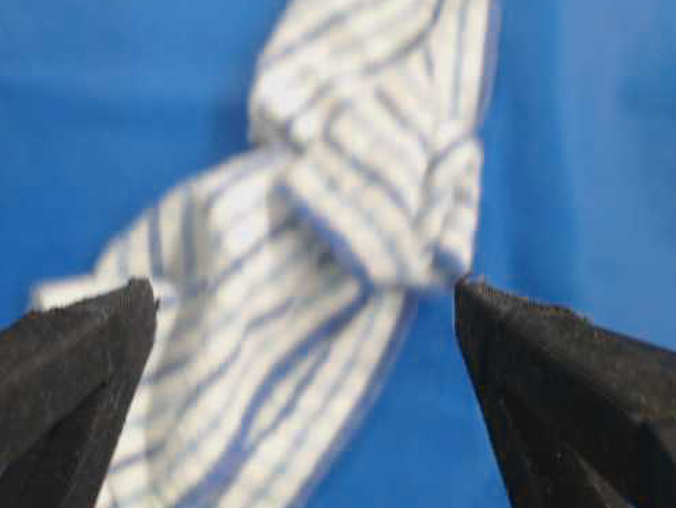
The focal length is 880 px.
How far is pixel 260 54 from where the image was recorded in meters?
0.427

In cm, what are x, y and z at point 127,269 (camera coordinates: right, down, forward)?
(-8.9, 0.7, 36.7)

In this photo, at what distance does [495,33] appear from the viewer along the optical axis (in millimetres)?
438

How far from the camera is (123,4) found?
0.430m

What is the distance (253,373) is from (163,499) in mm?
59

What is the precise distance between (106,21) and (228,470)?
0.745 ft

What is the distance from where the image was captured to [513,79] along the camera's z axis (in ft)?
1.411

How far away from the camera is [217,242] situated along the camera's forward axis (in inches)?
14.25

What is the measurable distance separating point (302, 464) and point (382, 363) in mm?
54

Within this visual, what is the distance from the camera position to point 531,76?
431 millimetres

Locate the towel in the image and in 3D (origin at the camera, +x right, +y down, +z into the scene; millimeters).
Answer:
(335, 152), at (-1, -43, 377)

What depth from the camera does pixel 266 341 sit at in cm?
35.5

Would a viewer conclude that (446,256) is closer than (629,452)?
No

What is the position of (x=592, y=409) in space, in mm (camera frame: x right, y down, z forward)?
(29, 18, 102)

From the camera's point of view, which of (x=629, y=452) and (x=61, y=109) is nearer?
(x=629, y=452)

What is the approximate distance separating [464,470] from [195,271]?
0.136 meters

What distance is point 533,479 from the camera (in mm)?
131
